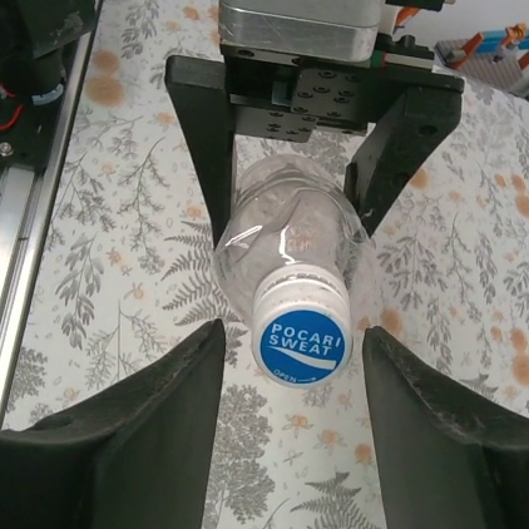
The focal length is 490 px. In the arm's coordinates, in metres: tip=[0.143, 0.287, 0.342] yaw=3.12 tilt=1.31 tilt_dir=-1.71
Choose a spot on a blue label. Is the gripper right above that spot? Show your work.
Blue label: at (302, 346)
Where the gripper would land: (292, 335)
Error right in the image ≈ -0.001 m
Error up in the image ≈ -0.005 m
Image right, in the arm's axes = (cos(yaw), sin(yaw)) = (cos(3.12), sin(3.12)) = (-1.000, 0.022)
Image up, in the arm's axes = (-sin(yaw), cos(yaw)) = (-0.022, -1.000)
Move = error right · image right + error up · image up = -0.001 · (-1.000, 0.022) + (-0.005) · (-0.022, -1.000) = (0.001, 0.005) m
Target = tip + move = (0.143, 0.287) + (0.001, 0.005) = (0.144, 0.292) m
Distance to move = √(0.001² + 0.005²) = 0.005 m
Lined up (within 0.02 m)? 0.005 < 0.02, so yes
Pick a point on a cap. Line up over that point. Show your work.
Cap: at (300, 312)
Where the gripper would land: (292, 335)
Error right in the image ≈ -0.004 m
Error up in the image ≈ 0.003 m
Image right, in the arm's axes = (cos(yaw), sin(yaw)) = (cos(3.12), sin(3.12)) = (-1.000, 0.022)
Image up, in the arm's axes = (-sin(yaw), cos(yaw)) = (-0.022, -1.000)
Move = error right · image right + error up · image up = -0.004 · (-1.000, 0.022) + 0.003 · (-0.022, -1.000) = (0.004, -0.003) m
Target = tip + move = (0.143, 0.287) + (0.004, -0.003) = (0.147, 0.284) m
Distance to move = √(0.004² + (-0.003)²) = 0.005 m
Lined up already (within 0.02 m)? 0.005 < 0.02, so yes
